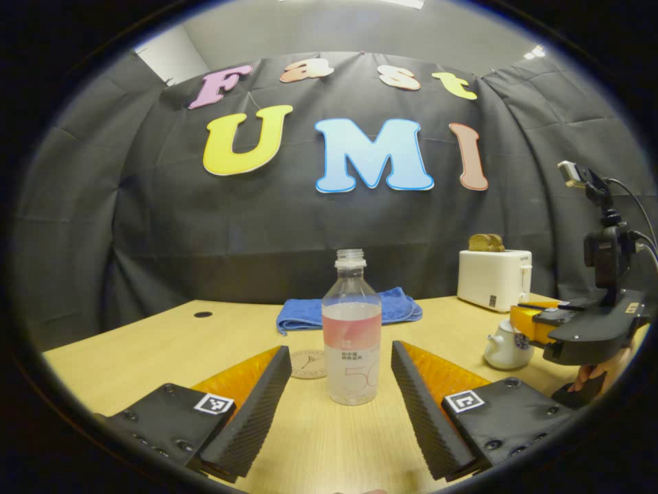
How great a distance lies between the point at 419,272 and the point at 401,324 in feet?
0.842

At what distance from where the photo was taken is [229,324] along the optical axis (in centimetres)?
47.9

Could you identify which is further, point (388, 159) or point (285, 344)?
point (388, 159)

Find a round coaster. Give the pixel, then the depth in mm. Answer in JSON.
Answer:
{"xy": [307, 363], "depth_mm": 302}

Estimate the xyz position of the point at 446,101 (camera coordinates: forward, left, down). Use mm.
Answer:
(642, -501, -726)

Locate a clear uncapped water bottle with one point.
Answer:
[351,329]

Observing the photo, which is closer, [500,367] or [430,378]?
[430,378]

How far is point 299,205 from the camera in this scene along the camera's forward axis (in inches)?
25.35

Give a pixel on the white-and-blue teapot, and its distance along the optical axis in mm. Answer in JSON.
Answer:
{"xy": [503, 350], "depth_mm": 196}

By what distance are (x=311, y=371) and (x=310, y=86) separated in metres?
1.007

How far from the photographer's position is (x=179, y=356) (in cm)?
28.6

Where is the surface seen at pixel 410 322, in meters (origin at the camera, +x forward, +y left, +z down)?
(0.474, -0.197, 0.206)

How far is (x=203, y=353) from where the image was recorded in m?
0.319

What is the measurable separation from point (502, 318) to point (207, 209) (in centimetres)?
92.3

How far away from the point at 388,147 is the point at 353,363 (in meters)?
0.692

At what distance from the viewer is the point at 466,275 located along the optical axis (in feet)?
1.845

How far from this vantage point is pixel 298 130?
64.0 centimetres

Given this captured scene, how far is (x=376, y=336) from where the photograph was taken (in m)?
0.197

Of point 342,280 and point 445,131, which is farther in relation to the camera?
point 445,131

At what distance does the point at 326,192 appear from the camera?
640mm
